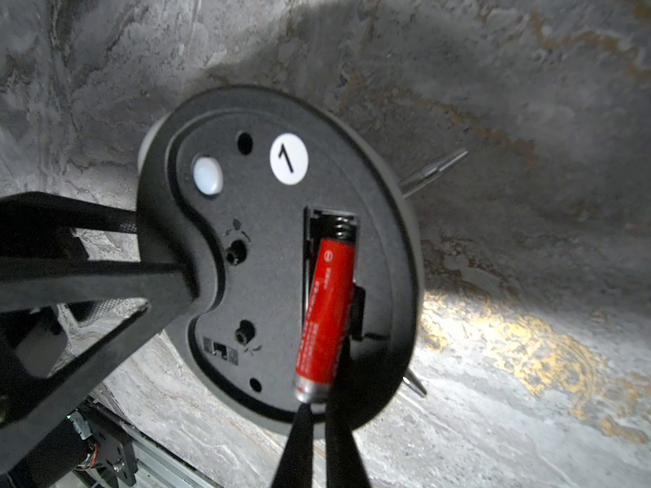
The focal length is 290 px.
Using clock directions with 12 straight ahead, is the white knob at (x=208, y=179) nearer 9 o'clock or 3 o'clock for someone in front of the camera facing it? Answer in JSON. Answer: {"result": "3 o'clock"}
Suppose the small red cylindrical battery at (x=330, y=291) is dragged straight away from the white knob. Which way does it move in the camera's view, left or right? Answer in JSON. Answer: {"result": "right"}
